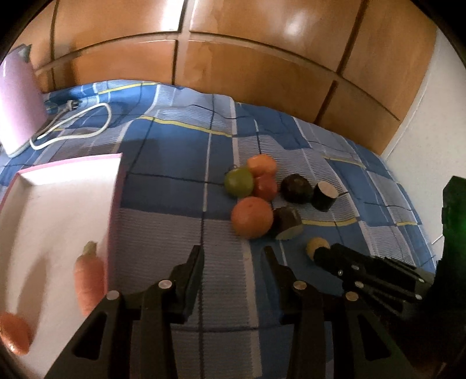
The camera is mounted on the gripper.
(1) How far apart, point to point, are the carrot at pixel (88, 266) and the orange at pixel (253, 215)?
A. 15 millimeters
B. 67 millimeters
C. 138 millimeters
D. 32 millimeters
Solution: C.
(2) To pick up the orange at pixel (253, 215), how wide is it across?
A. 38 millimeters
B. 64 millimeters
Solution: A.
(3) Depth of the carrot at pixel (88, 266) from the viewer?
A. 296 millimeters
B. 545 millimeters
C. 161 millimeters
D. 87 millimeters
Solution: D.
